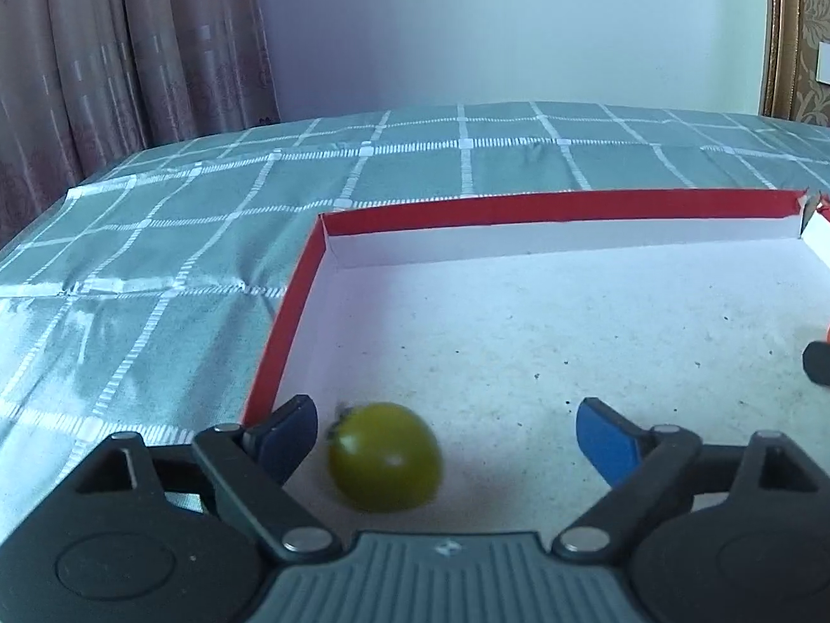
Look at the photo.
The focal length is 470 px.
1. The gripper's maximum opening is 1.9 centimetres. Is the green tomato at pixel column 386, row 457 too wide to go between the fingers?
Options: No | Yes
Yes
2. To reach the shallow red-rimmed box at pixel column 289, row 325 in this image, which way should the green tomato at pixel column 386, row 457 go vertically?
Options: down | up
up
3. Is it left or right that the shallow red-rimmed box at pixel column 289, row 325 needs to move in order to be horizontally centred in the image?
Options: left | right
right
